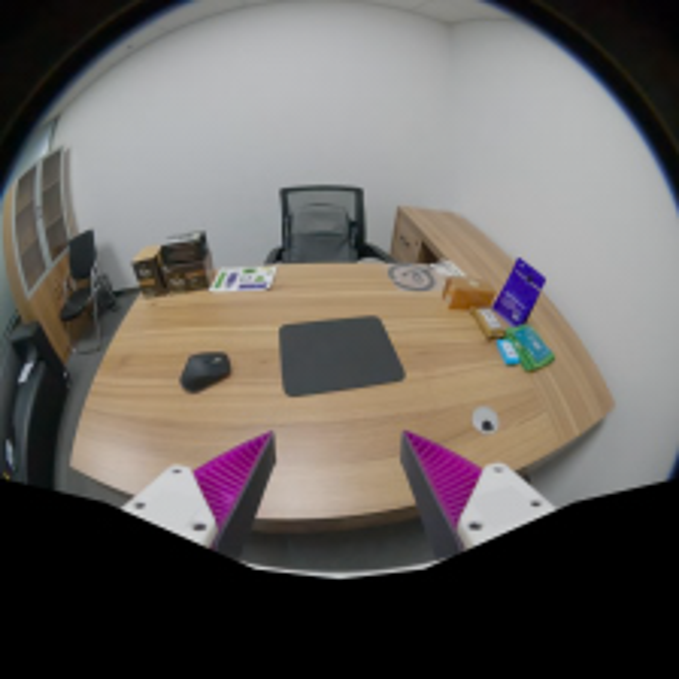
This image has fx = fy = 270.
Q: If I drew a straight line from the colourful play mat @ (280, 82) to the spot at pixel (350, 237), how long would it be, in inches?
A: Not found
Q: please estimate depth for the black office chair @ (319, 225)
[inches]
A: 45
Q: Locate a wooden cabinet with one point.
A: (462, 237)
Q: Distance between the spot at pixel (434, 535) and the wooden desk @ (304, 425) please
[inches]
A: 16
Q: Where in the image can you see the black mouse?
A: (204, 371)
